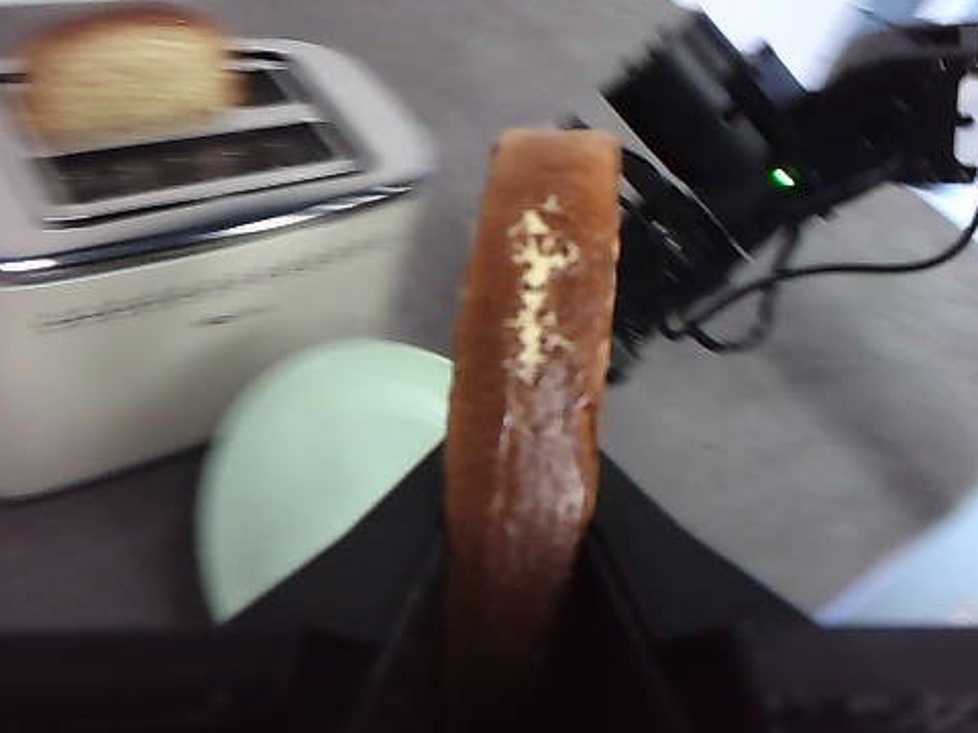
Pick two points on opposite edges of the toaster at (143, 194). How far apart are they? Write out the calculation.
True size ~ 21.8 cm
Opposite edges: (87, 16), (215, 419)
Size in the image = sqrt((215 - 87)**2 + (419 - 16)**2) = 423 px
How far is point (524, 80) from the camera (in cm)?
97.1
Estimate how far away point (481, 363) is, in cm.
9.3
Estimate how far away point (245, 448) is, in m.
0.468
